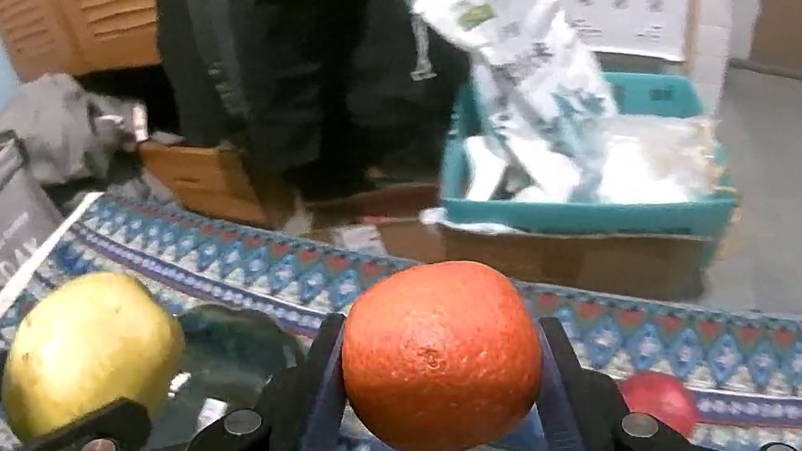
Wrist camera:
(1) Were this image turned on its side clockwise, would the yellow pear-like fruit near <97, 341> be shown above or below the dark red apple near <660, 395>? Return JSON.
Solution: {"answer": "above"}
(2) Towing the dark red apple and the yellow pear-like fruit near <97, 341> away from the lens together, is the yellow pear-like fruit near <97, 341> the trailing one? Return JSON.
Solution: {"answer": "yes"}
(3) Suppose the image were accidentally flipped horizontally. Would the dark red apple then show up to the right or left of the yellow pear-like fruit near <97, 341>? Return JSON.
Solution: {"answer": "left"}
